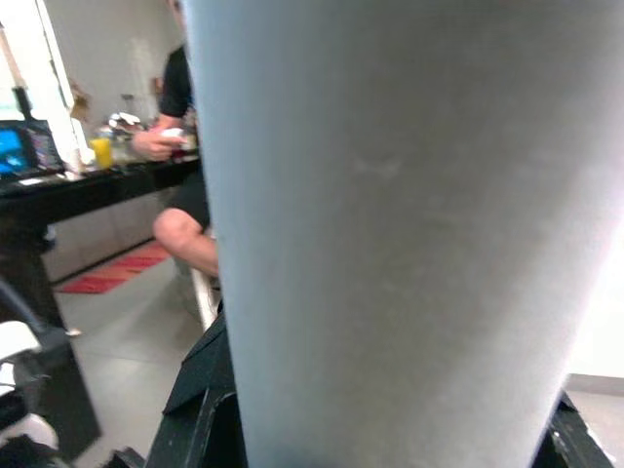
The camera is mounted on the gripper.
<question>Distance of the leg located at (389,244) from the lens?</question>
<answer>5.0 cm</answer>
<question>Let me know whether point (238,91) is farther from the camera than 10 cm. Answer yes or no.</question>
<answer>no</answer>
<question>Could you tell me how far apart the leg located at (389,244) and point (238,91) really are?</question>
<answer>2.8 cm</answer>
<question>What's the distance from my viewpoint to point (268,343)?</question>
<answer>6.0 cm</answer>
